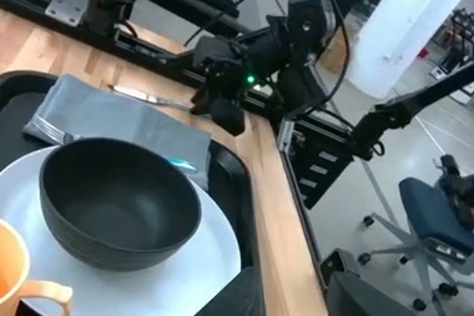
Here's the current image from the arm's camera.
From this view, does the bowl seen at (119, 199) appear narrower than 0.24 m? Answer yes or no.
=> Yes.
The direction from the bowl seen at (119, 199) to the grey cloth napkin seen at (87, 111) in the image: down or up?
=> Up.
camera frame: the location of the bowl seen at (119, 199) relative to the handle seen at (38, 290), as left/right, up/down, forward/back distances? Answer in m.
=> 0.002 m right, 0.071 m up, 0.161 m forward.
